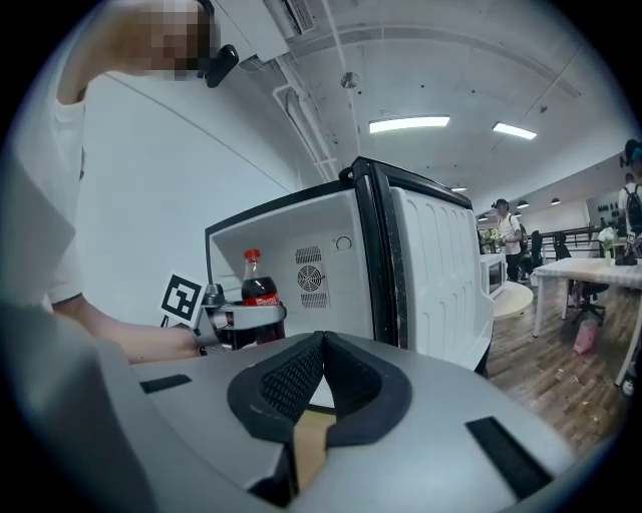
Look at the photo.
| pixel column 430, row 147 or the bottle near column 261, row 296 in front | bottle near column 261, row 296 |
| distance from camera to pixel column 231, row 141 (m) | 1.005 |
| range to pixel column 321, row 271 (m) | 0.468 |
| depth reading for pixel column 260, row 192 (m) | 1.414 |
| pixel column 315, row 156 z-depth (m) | 2.118 |
